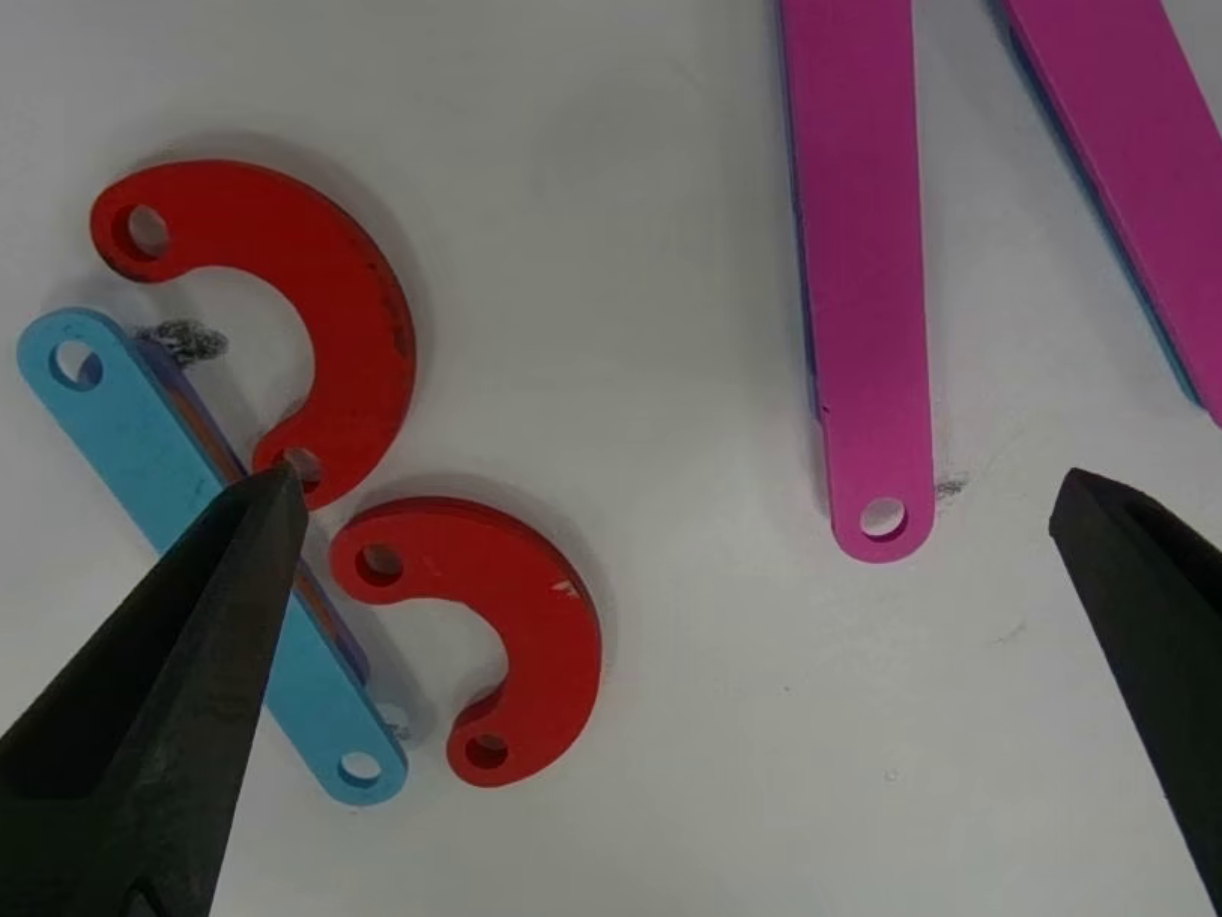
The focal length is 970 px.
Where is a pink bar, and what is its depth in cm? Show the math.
Pixel: (854, 364)
Edges: (806, 281), (921, 275)
Span in pixels = √((921 − 806)² + (281 − 275)²) = 115 px
Real span ≈ 2.0 cm
Depth = focal length × real span / span in pixels = 970 × 2.0 / 115 = 16.9 cm
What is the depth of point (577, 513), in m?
0.202
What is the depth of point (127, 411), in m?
0.179
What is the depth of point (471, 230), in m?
0.179
